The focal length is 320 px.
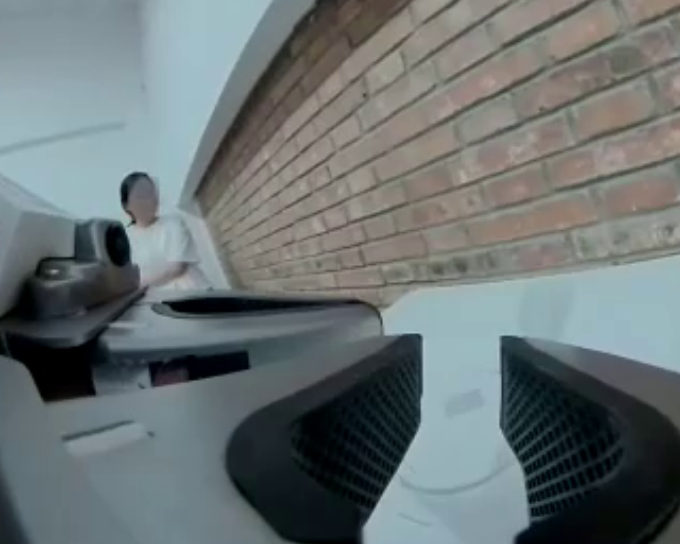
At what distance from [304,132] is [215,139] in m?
0.605

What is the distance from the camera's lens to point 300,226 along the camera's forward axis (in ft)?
3.452

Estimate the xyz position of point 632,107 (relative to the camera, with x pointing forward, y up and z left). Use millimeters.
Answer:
(233, 178, -332)

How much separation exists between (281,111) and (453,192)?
621 millimetres

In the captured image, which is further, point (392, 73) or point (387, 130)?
point (387, 130)

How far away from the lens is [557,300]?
1.239 ft

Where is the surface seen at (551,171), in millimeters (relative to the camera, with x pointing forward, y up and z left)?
(358, 128, -284)

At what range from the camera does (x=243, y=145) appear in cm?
121.6

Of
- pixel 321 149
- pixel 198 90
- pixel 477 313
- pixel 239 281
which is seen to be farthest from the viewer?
pixel 239 281

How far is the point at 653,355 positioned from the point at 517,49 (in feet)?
1.357

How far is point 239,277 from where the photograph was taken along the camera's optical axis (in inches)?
78.48

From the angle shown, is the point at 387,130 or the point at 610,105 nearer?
the point at 610,105

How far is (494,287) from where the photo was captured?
51.8cm

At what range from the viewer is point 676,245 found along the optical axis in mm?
260

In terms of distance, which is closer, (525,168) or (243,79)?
(525,168)

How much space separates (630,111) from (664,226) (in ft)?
0.519

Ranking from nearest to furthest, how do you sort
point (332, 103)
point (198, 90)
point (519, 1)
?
1. point (519, 1)
2. point (332, 103)
3. point (198, 90)

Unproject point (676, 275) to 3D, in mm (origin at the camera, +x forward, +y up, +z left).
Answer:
(246, -35, -375)

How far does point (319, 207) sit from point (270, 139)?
0.308 meters

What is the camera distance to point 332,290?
1.052 meters

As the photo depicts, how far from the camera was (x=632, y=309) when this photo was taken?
270 millimetres

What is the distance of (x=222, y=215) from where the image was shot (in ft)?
5.959

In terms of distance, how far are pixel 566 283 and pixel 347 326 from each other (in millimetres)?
404
